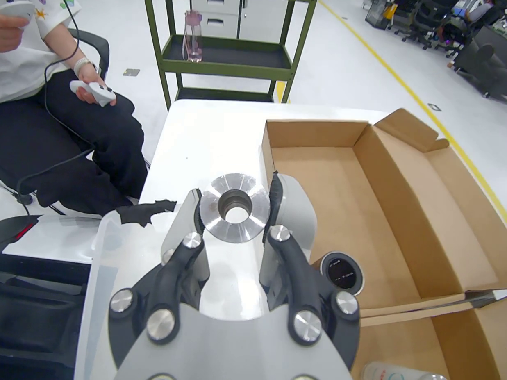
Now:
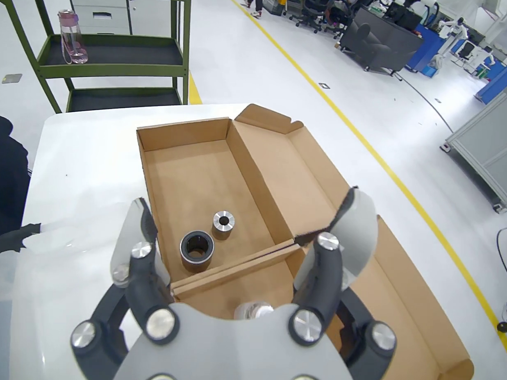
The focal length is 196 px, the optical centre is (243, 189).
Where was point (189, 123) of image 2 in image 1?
[323, 121]
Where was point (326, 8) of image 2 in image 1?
[439, 24]
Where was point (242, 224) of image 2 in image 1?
[375, 255]
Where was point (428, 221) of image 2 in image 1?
out of view
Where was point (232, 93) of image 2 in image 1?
[325, 104]
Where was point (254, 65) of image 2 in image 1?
[352, 78]
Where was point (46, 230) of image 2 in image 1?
[180, 211]
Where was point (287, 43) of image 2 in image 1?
[391, 58]
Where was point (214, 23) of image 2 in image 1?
[314, 36]
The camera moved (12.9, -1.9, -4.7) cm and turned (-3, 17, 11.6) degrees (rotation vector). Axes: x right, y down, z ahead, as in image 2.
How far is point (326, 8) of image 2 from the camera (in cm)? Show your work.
Match in image 1: (439, 24)
Lens distortion: too large to triangulate
Estimated depth ~ 268.3 cm
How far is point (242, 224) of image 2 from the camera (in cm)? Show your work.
Match in image 1: (375, 255)
Lens distortion: too large to triangulate
Estimated depth ~ 39.5 cm
